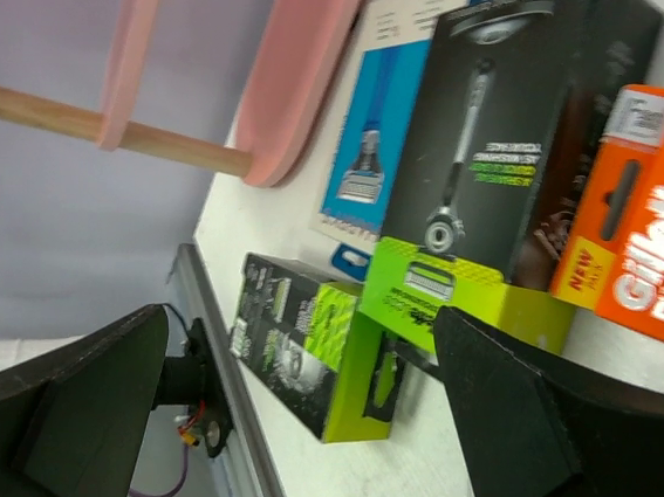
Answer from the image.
From the wrist camera, does the orange pack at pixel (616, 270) show up left or right of the gripper? Answer: right
What forward advance puts the fingertips level with the orange pack, in m? Round it. Digits only. Answer: 0.03
